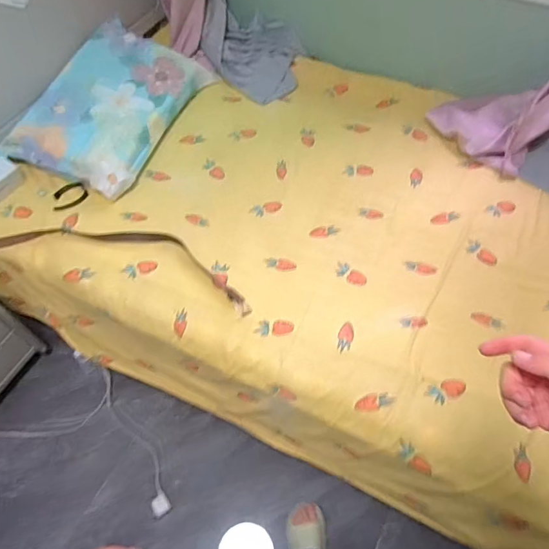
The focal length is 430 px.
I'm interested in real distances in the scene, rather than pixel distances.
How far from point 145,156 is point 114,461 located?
94.7cm

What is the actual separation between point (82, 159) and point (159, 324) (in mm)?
550

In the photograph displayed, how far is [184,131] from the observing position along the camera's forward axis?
1.426m

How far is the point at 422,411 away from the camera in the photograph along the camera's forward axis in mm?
917

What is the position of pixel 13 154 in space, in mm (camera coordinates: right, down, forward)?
(-754, -343, 1293)

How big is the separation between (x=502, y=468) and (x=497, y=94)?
3.451 ft

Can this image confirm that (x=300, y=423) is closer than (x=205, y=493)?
Yes

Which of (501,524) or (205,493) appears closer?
(501,524)

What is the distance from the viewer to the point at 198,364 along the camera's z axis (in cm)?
110.1

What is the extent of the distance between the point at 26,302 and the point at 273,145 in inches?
36.07

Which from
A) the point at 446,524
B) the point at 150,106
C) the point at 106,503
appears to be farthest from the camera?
the point at 150,106

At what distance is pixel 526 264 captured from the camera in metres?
1.114

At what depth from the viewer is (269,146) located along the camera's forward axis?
141.4 centimetres

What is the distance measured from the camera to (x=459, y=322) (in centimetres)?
103.8

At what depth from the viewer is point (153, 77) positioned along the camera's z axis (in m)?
1.447

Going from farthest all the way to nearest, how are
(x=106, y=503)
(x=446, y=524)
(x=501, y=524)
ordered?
(x=106, y=503) → (x=446, y=524) → (x=501, y=524)

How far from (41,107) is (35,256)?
1.620 feet

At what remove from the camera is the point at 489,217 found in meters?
1.208

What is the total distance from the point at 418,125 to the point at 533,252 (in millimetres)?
538

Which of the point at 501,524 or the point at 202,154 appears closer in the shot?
the point at 501,524

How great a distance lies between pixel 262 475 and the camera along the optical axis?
1345mm

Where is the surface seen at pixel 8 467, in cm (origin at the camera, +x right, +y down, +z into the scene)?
(-81.7, 59.5, 130.2)

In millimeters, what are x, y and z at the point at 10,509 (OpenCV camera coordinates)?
(-793, 708, 1262)
